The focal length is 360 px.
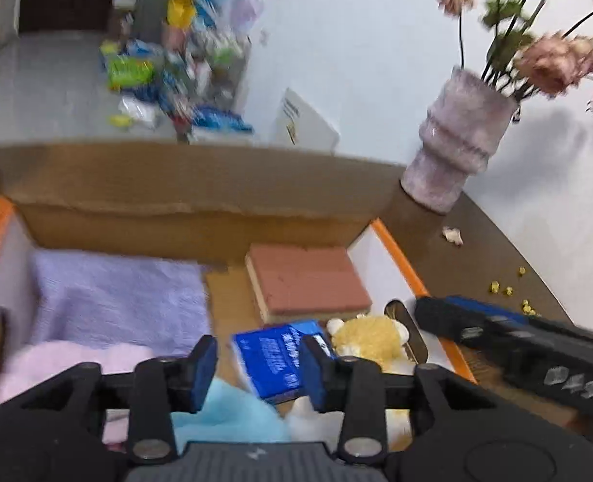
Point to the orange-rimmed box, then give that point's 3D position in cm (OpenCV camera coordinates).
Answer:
[407,266], at (9.9, 2.2, 30.9)

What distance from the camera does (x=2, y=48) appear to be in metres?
2.418

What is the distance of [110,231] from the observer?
0.834ft

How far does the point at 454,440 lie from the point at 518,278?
2.013 feet

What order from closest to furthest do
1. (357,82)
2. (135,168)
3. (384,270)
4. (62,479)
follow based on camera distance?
(62,479) < (384,270) < (135,168) < (357,82)

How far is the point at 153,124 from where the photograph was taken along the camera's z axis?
6.442 feet

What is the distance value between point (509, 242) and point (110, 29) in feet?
14.293

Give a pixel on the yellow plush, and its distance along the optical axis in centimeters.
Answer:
(367,338), 26.0 centimeters

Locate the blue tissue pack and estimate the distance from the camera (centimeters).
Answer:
(278, 361), 24.2 centimeters

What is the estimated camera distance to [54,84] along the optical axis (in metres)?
2.086

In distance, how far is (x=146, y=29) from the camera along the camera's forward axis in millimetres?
2278

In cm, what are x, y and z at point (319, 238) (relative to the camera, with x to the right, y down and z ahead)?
(2.2, -0.2, 34.2)

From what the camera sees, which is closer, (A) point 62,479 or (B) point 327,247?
(A) point 62,479

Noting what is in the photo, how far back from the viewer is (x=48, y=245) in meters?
0.237

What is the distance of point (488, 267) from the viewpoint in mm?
530

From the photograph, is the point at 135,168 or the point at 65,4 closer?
the point at 135,168

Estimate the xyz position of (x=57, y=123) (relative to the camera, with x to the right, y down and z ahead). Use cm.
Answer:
(-140.0, -72.6, 173.0)

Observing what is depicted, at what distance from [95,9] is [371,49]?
3848 millimetres

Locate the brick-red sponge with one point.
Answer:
(306, 282)

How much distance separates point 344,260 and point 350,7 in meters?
1.109

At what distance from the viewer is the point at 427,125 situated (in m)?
0.553
